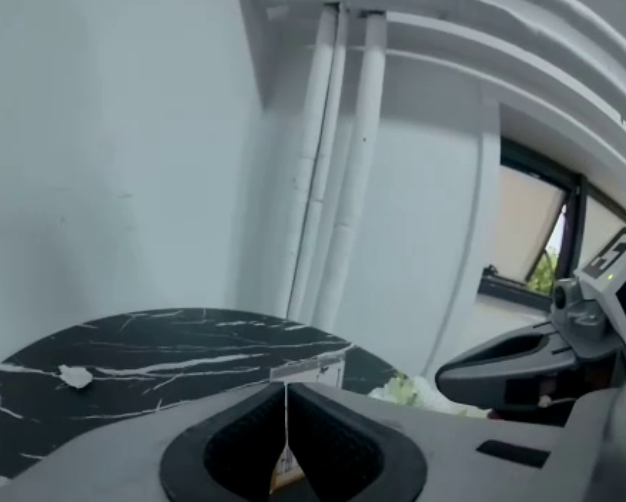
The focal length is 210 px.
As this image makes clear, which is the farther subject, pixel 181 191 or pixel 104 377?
pixel 181 191

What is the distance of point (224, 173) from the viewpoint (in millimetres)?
743

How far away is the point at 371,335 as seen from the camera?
0.94 metres

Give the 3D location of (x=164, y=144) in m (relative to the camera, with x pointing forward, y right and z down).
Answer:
(0.456, -0.369, -0.289)

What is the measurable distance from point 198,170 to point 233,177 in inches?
8.16

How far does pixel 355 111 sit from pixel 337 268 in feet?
1.81

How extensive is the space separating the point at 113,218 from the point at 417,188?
3.371ft

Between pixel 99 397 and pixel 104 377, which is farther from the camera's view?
pixel 104 377

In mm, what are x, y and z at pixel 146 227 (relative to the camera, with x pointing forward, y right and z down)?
(445, -412, -71)

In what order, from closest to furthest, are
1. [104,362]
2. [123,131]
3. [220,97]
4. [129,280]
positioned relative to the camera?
[104,362]
[123,131]
[129,280]
[220,97]

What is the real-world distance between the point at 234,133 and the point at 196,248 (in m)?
0.47

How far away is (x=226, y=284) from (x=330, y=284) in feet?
1.53

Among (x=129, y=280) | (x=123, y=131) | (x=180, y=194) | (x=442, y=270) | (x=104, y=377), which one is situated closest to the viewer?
(x=104, y=377)

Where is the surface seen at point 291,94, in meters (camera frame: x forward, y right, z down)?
(0.906, -0.077, -0.729)

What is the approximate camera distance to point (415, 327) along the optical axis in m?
0.92

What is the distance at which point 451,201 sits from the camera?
869mm

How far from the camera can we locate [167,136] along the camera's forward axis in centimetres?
45.8

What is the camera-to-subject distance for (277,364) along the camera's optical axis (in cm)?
36.9

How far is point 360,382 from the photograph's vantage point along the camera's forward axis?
1.191 ft

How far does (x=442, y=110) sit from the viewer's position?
0.84 meters

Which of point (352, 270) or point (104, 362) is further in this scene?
point (352, 270)

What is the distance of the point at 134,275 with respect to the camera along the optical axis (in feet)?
1.38

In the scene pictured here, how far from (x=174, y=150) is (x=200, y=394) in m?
0.59
